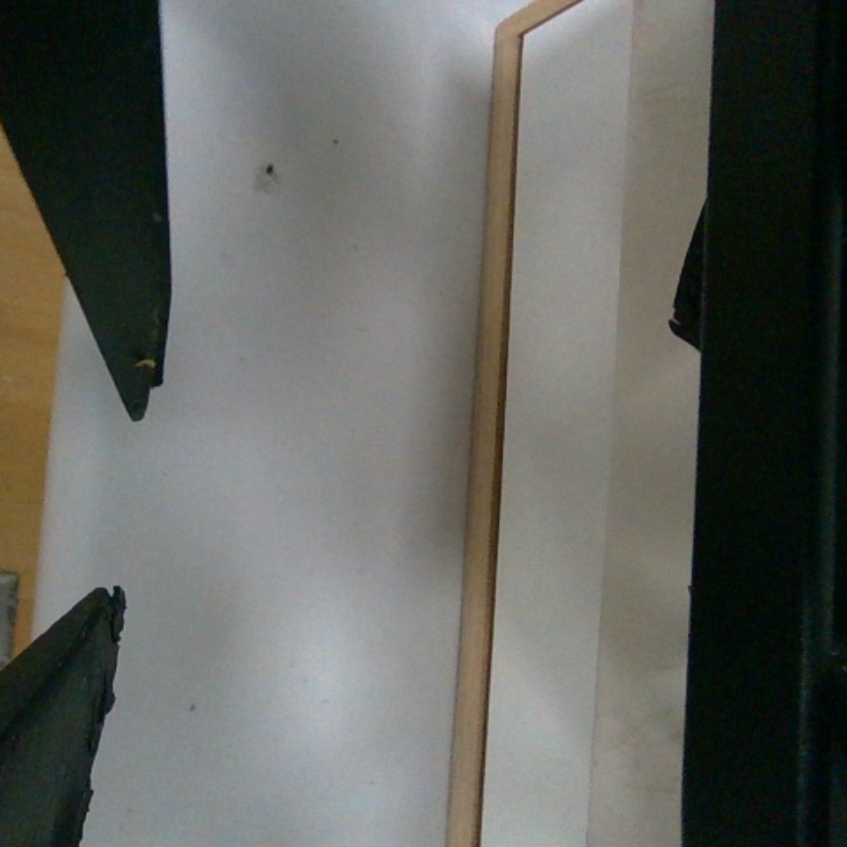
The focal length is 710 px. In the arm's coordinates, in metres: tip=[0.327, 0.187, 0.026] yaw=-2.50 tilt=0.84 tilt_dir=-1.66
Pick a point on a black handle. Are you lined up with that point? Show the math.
Black handle: at (779, 532)
Where the gripper would land, going straight down: (77, 529)
Error right in the image ~ 0.021 m
Error up in the image ~ 0.011 m
Image right, in the arm's axes = (cos(yaw), sin(yaw)) = (cos(-2.50), sin(-2.50)) = (-0.801, -0.598)
Image up, in the arm's axes = (-sin(yaw), cos(yaw)) = (0.598, -0.801)
Move = error right * image right + error up * image up = 0.021 * (-0.801, -0.598) + 0.011 * (0.598, -0.801) = (-0.010, -0.021) m
Target = tip + move = (0.327, 0.187) + (-0.010, -0.021) = (0.317, 0.166) m
Distance to move = sqrt((-0.010)**2 + (-0.021)**2) = 0.023 m
Lined up (within 0.02 m)? 0.023 >= 0.02, so no
